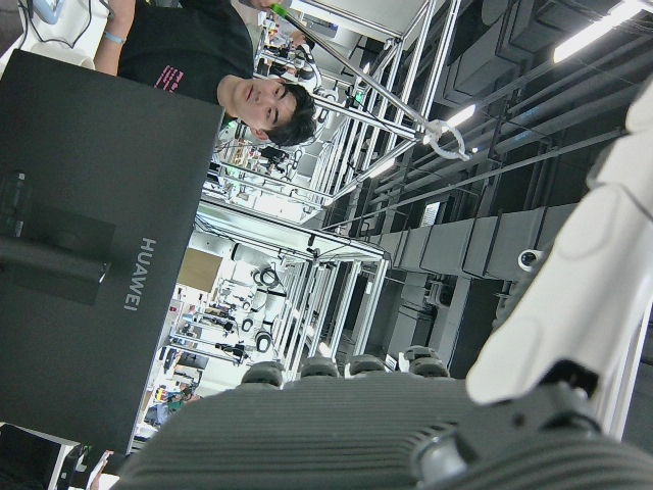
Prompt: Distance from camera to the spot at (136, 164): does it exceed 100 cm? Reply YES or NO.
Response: NO

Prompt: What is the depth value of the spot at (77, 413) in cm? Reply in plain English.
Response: The spot at (77, 413) sits about 67.6 cm away.

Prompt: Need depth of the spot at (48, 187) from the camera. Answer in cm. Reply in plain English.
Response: Around 66.7 cm.

